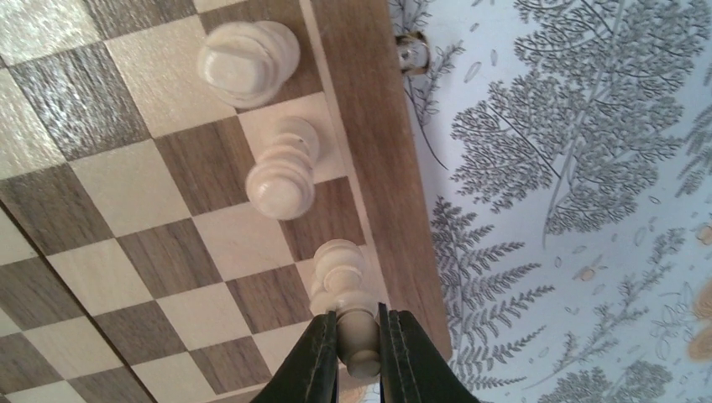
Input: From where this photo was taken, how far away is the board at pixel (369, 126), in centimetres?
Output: 12.4 cm
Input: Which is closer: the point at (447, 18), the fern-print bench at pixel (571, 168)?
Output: The point at (447, 18)
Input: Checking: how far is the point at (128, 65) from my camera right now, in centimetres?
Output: 10.9 cm
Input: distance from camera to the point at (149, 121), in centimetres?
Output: 11.6 cm
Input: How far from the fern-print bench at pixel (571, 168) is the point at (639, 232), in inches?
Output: 2.4 in
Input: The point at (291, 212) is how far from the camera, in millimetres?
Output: 83 mm
